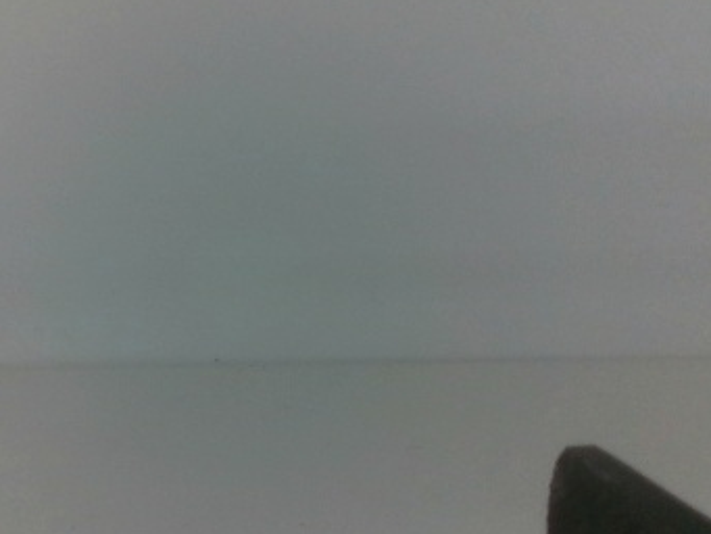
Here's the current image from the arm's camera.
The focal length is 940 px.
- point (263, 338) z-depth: 25.9 inches
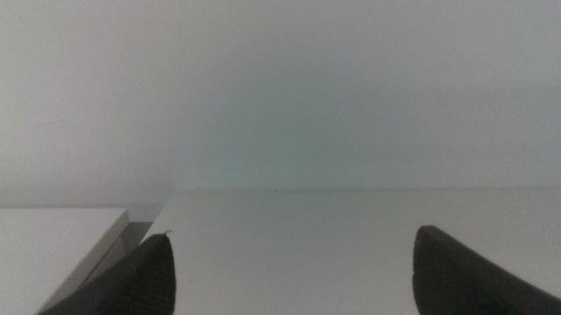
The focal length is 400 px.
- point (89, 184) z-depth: 26.8 inches
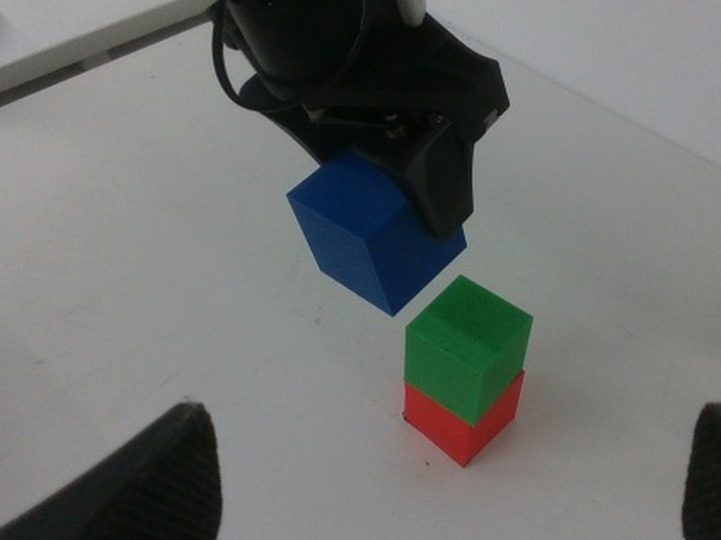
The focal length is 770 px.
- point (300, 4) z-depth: 9.8 inches
